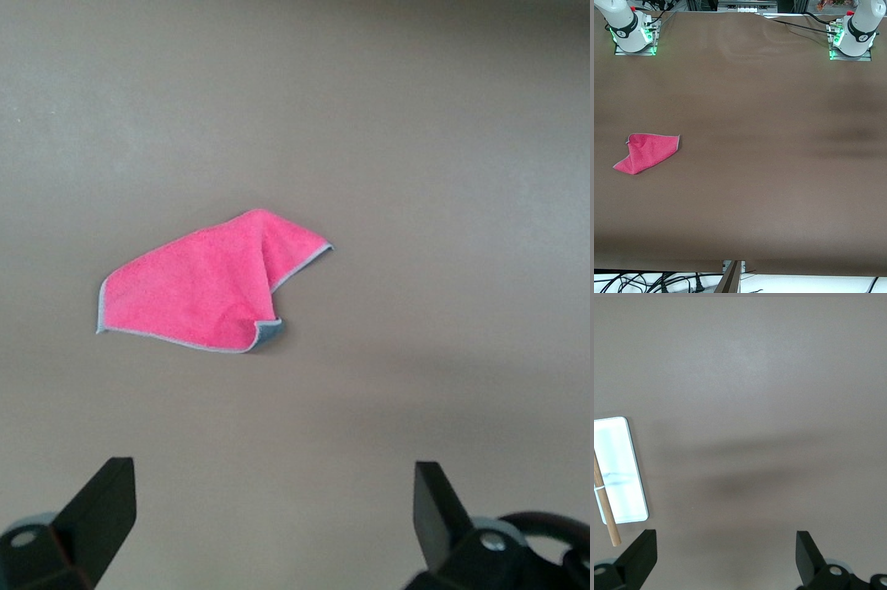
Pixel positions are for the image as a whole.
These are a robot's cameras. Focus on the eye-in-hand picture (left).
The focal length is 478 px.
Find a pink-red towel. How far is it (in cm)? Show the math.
Location: (209, 290)
Endpoints: (125, 332), (329, 244)
Apparent size = sqrt((329 - 125)^2 + (332 - 244)^2) = 222 px
Physical size ≈ 26.8 cm
Depth = focal length * physical size / apparent size = 478 * 26.8 / 222 = 57.7 cm
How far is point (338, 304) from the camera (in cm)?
58.6
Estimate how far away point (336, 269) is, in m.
0.58
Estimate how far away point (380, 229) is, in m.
0.57
